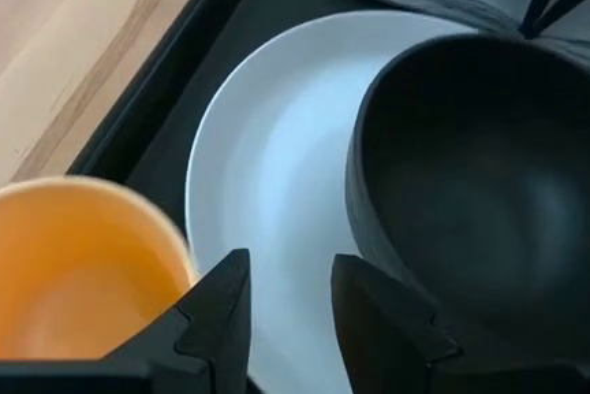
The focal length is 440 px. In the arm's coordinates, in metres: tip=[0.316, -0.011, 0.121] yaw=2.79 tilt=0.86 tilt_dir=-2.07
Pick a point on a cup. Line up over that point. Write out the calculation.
Cup: pixel (55, 267)
Going straight down, the gripper lands at: (235, 346)
Offset right in the picture ≈ -0.081 m
Offset up in the picture ≈ 0.028 m
Picture right, in the arm's axes = (cos(yaw), sin(yaw)) = (cos(2.79), sin(2.79)) = (-0.939, 0.344)
Picture up, in the arm's axes = (-sin(yaw), cos(yaw)) = (-0.344, -0.939)
Move = offset right × picture right + offset up × picture up = -0.081 × (-0.939, 0.344) + 0.028 × (-0.344, -0.939) = (0.066, -0.054) m
Goal = tip + move = (0.316, -0.011) + (0.066, -0.054) = (0.382, -0.065) m
Distance to move = √(0.066² + (-0.054)²) = 0.085 m
Already lined up (within 0.02 m)? 0.085 ≥ 0.02, so no
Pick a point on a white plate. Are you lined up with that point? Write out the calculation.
White plate: pixel (265, 193)
Going straight down, the gripper lands at: (235, 346)
Offset right in the picture ≈ 0.014 m
Offset up in the picture ≈ 0.075 m
Picture right, in the arm's axes = (cos(yaw), sin(yaw)) = (cos(2.79), sin(2.79)) = (-0.939, 0.344)
Picture up, in the arm's axes = (-sin(yaw), cos(yaw)) = (-0.344, -0.939)
Move = offset right × picture right + offset up × picture up = 0.014 × (-0.939, 0.344) + 0.075 × (-0.344, -0.939) = (-0.039, -0.066) m
Goal = tip + move = (0.316, -0.011) + (-0.039, -0.066) = (0.277, -0.077) m
Distance to move = √((-0.039)² + (-0.066)²) = 0.077 m
Lined up (within 0.02 m)? 0.077 ≥ 0.02, so no
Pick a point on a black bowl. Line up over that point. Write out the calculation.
Black bowl: pixel (578, 186)
Going straight down, the gripper lands at: (235, 346)
Offset right in the picture ≈ 0.170 m
Offset up in the picture ≈ 0.074 m
Picture right, in the arm's axes = (cos(yaw), sin(yaw)) = (cos(2.79), sin(2.79)) = (-0.939, 0.344)
Picture up, in the arm's axes = (-sin(yaw), cos(yaw)) = (-0.344, -0.939)
Move = offset right × picture right + offset up × picture up = 0.170 × (-0.939, 0.344) + 0.074 × (-0.344, -0.939) = (-0.185, -0.011) m
Goal = tip + move = (0.316, -0.011) + (-0.185, -0.011) = (0.131, -0.022) m
Distance to move = √((-0.185)² + (-0.011)²) = 0.185 m
Already lined up (within 0.02 m)? 0.185 ≥ 0.02, so no
